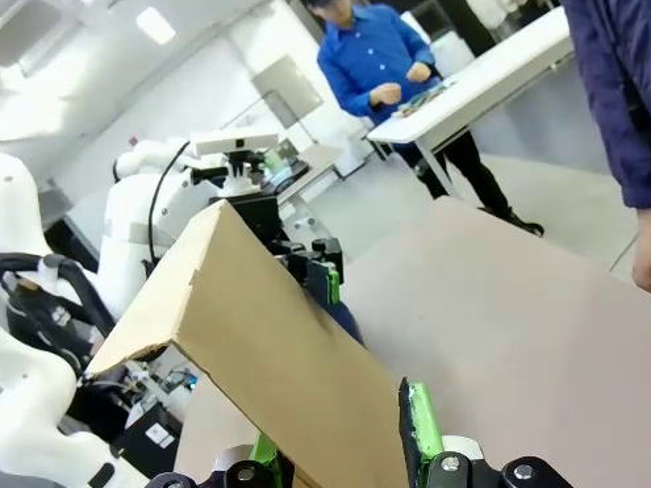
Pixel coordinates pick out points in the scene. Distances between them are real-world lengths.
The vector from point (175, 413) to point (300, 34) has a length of 4.74 metres.
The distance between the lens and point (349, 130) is 5.71 metres.
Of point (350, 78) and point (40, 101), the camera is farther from point (40, 101).
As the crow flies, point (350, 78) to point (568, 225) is 1.25 metres.
